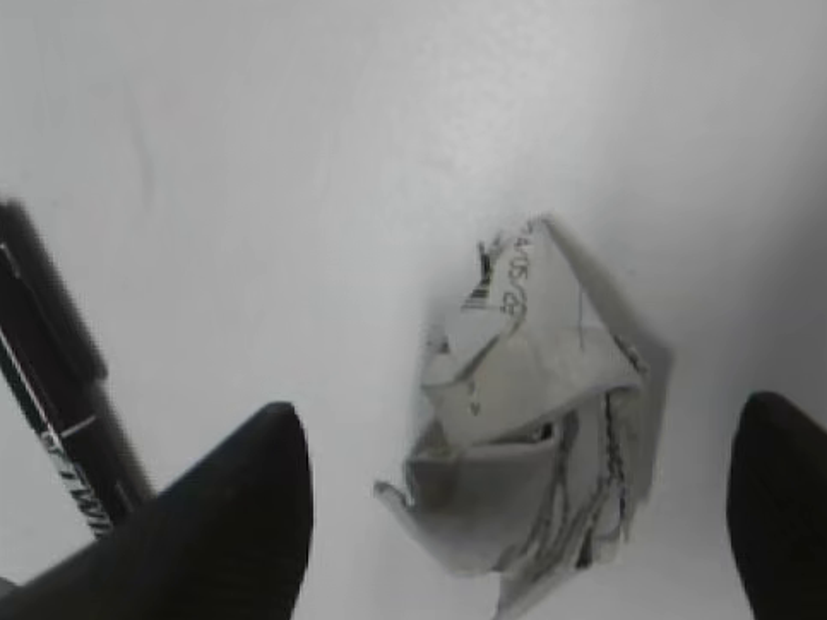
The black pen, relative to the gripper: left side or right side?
left
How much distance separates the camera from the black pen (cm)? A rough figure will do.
16
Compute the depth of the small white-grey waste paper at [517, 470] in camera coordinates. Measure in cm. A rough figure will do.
13
